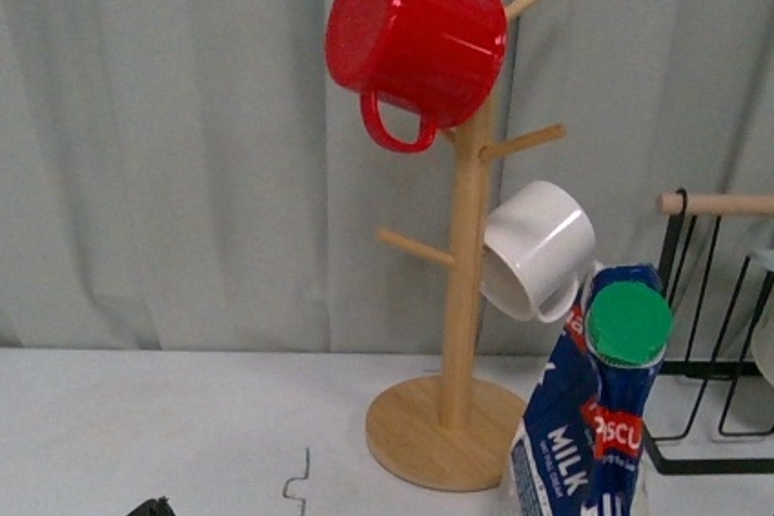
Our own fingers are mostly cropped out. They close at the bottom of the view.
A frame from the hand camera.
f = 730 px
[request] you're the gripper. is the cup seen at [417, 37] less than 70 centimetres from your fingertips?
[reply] yes
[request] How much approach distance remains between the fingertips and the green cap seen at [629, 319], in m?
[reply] That'd be 0.162 metres.
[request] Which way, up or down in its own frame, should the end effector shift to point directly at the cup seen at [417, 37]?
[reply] In the tool frame, pointing straight at the cup seen at [417, 37] requires the gripper to move up.
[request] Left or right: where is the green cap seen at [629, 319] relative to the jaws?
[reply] Should be right.
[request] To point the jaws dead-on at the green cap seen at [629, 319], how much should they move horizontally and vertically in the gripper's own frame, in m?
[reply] Move 0.080 metres to the right and 0.054 metres down.
